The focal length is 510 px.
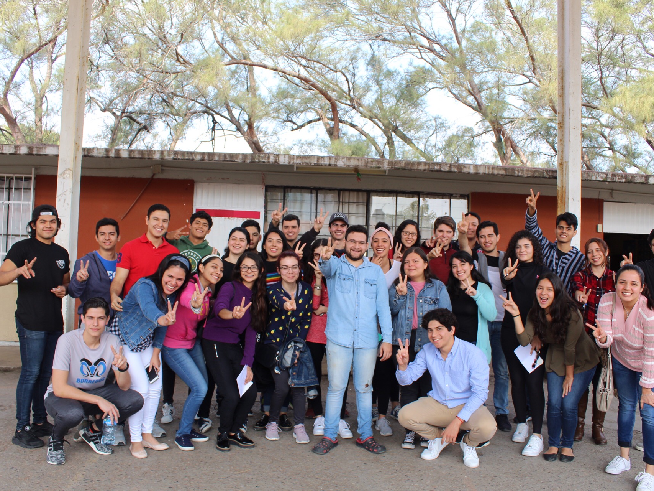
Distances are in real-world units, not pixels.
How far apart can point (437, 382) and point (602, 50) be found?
12686 millimetres

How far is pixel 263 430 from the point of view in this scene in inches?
168

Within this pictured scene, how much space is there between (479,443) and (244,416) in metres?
1.78

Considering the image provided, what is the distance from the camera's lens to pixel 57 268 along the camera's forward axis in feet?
13.8

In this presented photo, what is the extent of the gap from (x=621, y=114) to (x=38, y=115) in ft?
51.1

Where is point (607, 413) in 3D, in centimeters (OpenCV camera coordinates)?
(276, 165, 494)

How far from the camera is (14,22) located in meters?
13.0

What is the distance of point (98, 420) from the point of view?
3.96 m

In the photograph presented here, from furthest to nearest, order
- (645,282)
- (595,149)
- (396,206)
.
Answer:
(595,149) → (396,206) → (645,282)

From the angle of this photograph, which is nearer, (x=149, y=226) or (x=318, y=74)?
(x=149, y=226)

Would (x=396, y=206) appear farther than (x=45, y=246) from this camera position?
Yes

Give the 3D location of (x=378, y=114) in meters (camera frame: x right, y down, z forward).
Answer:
(1.55, -3.91, 15.21)

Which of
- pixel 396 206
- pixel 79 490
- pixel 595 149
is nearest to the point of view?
pixel 79 490

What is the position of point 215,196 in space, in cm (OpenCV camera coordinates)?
(-165, -73, 760)

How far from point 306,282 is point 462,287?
1.31 metres

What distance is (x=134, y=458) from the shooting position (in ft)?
12.0

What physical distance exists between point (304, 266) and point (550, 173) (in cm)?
418

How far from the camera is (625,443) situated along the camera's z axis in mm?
3575

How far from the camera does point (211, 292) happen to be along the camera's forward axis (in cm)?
408

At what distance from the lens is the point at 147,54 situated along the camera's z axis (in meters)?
13.2

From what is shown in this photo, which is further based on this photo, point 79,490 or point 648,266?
point 648,266

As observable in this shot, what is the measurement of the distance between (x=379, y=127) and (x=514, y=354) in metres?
12.4

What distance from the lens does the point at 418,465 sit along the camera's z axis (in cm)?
364
